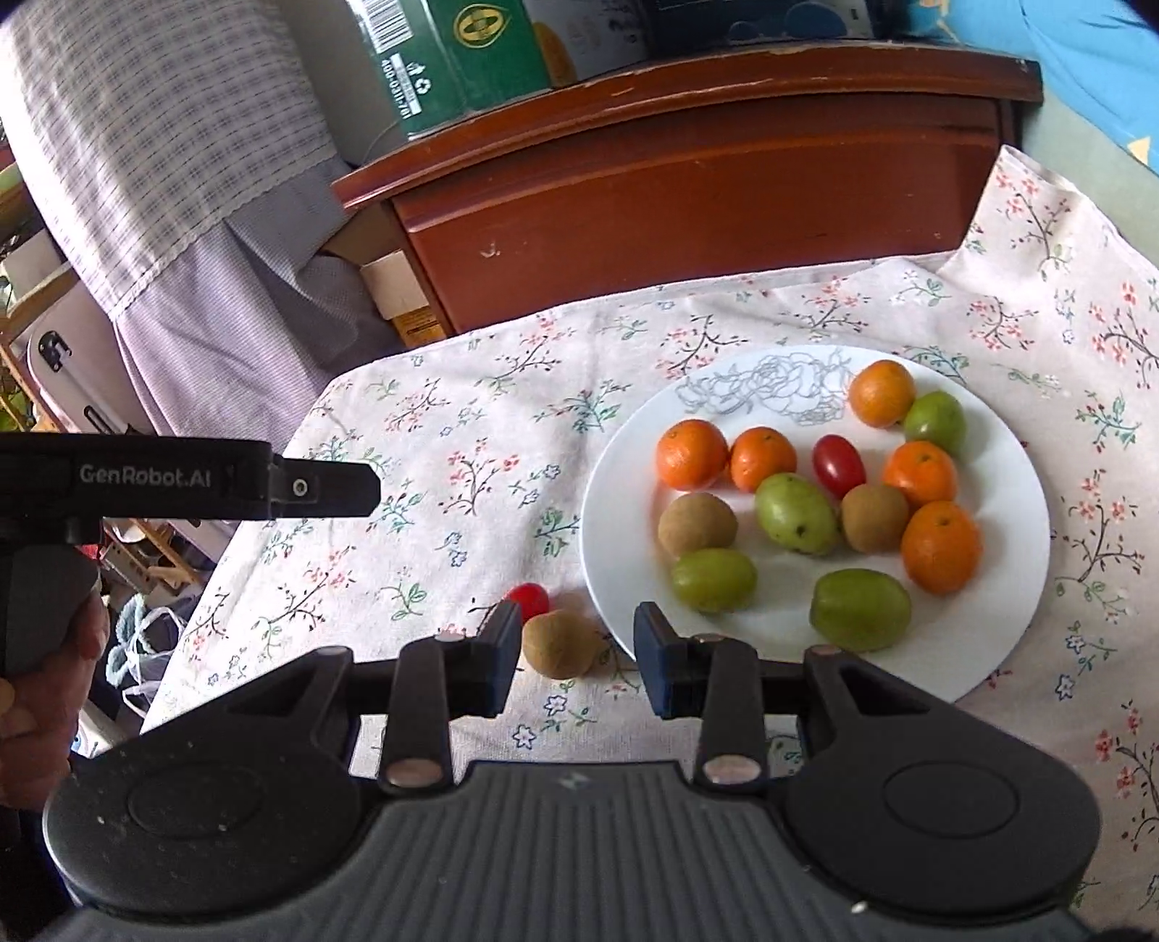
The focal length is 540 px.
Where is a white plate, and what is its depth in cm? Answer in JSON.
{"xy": [960, 635], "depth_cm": 14.7}
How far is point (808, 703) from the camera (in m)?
0.078
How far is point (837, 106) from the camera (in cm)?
23.6
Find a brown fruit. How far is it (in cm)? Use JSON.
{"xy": [697, 521], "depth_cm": 20.2}
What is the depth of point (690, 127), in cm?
27.1
